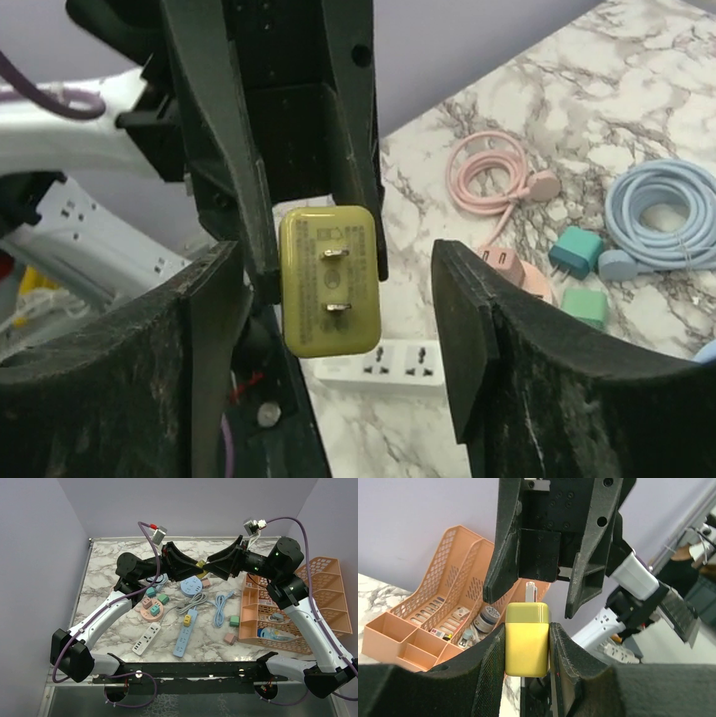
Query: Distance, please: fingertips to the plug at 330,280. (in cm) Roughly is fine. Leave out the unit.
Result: 1
